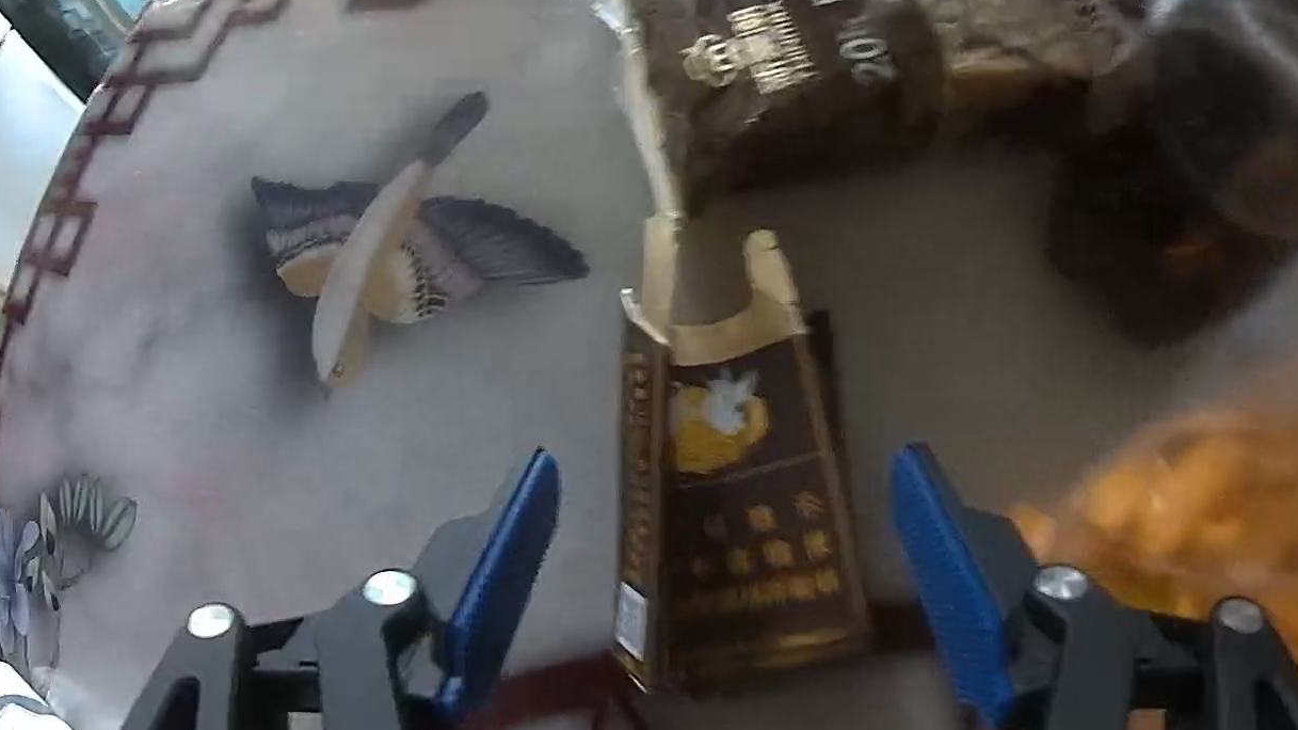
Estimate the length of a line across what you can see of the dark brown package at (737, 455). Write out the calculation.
True size: about 3.8 cm
Endpoints: (622, 452), (837, 458)
Size in pixels = sqrt((837 - 622)^2 + (458 - 452)^2) = 215 px
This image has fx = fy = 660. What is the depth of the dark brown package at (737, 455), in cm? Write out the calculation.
Distance = focal length * true size / size in pixels = 660 * 3.8 / 215 = 11.7 cm
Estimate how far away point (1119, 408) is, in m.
0.14
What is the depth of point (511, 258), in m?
0.16
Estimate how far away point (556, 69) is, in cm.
18.8
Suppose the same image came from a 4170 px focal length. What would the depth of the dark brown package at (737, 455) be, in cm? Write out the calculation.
Distance = focal length * true size / size in pixels = 4170 * 3.8 / 215 = 73.7 cm
